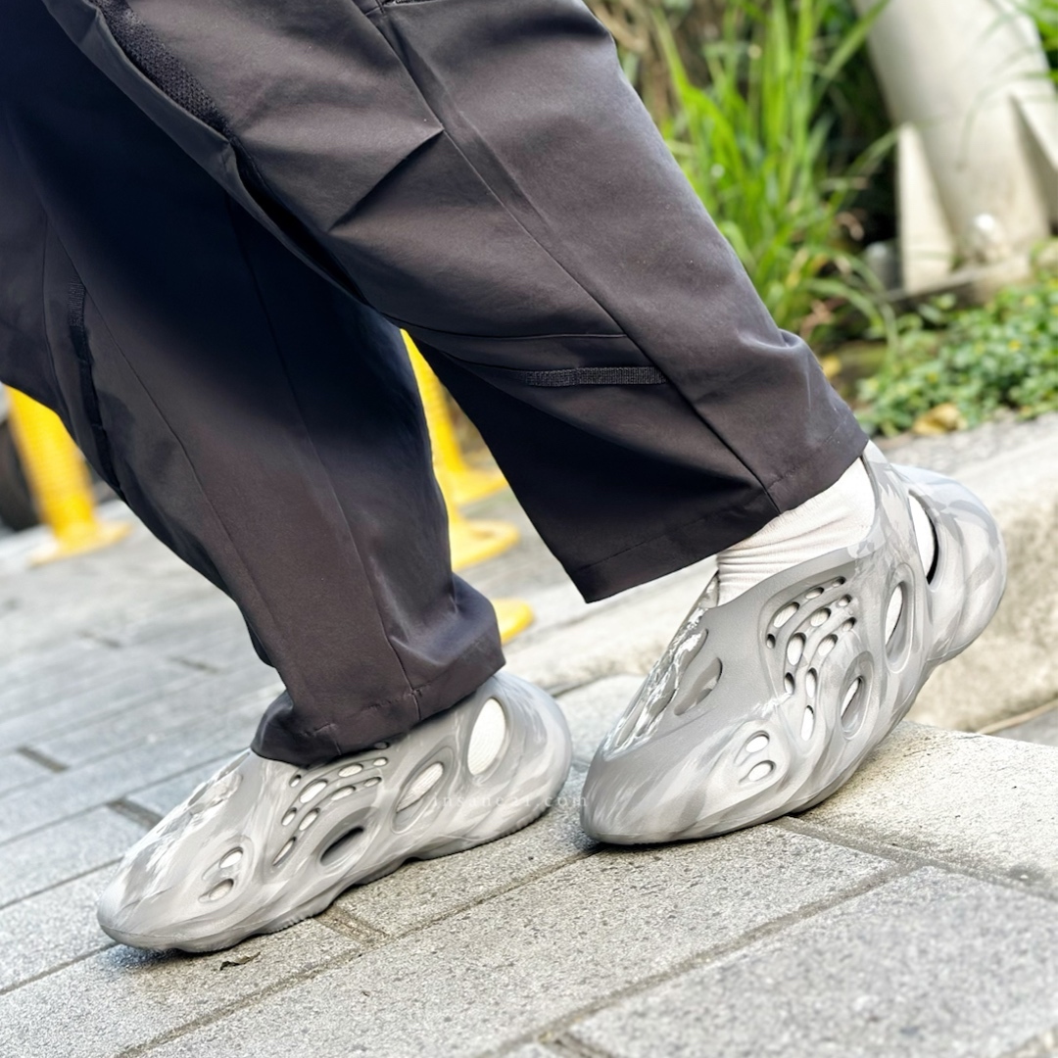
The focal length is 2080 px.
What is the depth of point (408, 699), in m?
1.214
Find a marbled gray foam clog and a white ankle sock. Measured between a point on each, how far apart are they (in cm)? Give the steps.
Marbled gray foam clog: pixel (336, 823), depth ≈ 121.6 cm
White ankle sock: pixel (814, 533), depth ≈ 117.4 cm
Offset across the image ≈ 32.1 cm
Depth offset = 121.6 - 117.4 = 4.2 cm
Distance = √(offset across the image² + depth offset²) = √(32.1² + 4.2²) = 32.4 cm
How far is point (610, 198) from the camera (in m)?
1.103
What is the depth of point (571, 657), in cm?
162.7
